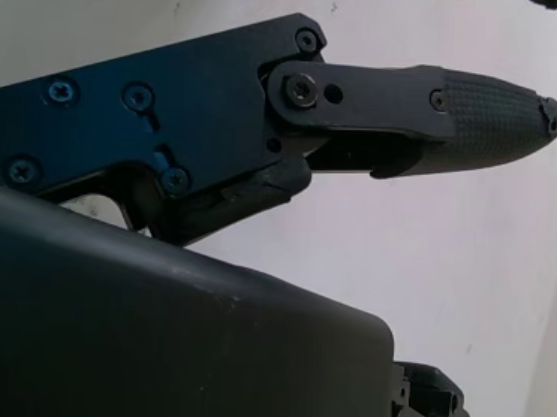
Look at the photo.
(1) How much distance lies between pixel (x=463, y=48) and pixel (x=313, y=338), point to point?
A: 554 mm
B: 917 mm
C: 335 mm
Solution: C
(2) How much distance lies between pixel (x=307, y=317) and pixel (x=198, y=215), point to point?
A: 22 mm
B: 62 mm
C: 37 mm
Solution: A
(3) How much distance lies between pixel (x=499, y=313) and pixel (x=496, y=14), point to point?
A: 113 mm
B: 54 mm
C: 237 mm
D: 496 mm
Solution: C
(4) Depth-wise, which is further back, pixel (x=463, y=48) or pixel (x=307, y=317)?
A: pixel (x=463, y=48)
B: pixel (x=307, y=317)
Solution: A
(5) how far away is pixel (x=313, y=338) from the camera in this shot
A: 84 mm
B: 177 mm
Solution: A
